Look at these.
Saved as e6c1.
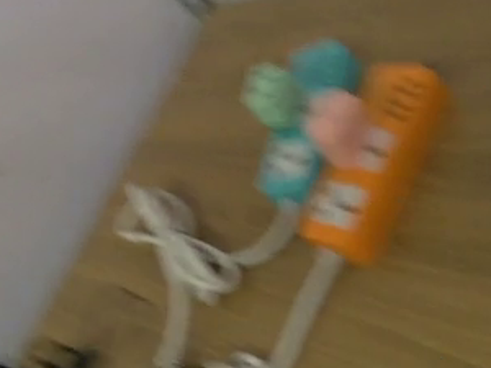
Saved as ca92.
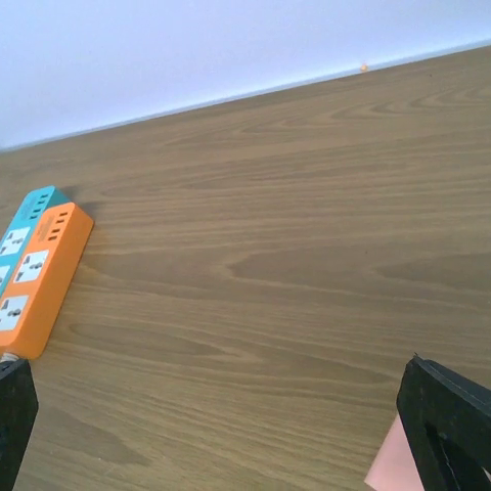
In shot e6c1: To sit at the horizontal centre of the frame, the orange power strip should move left.
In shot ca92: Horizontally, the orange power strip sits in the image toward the left.
